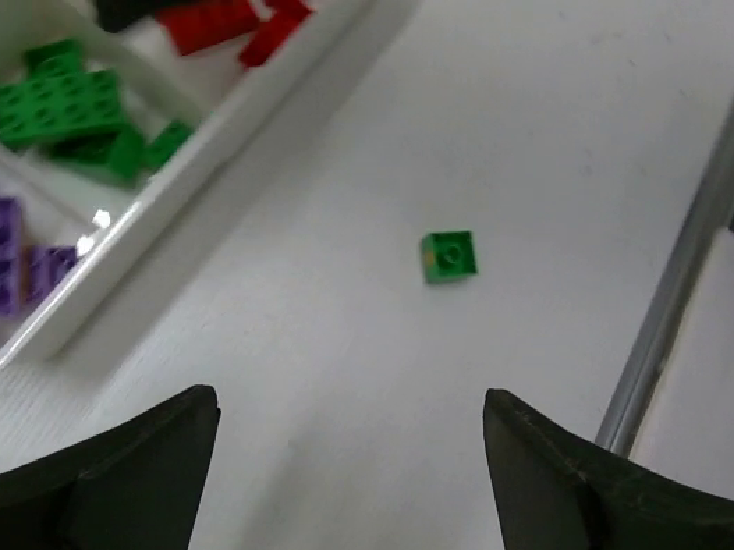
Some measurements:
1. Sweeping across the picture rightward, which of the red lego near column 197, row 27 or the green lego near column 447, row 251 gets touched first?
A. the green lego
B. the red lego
B
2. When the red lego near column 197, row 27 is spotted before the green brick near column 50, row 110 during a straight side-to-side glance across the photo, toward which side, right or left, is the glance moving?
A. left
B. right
A
